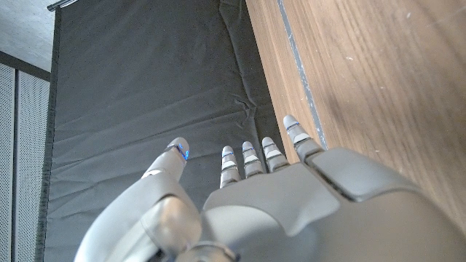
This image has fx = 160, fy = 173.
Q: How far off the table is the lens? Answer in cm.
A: 11.4 cm
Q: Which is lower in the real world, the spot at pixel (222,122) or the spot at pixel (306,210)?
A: the spot at pixel (306,210)
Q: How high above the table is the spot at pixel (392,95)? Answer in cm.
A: 0.0 cm
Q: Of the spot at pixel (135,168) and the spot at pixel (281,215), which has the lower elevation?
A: the spot at pixel (281,215)
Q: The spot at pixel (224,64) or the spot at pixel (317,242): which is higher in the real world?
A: the spot at pixel (224,64)
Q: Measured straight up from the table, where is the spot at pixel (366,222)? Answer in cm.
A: 8.5 cm
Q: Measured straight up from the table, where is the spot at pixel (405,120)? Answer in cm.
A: 0.0 cm
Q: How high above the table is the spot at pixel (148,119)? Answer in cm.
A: 42.3 cm
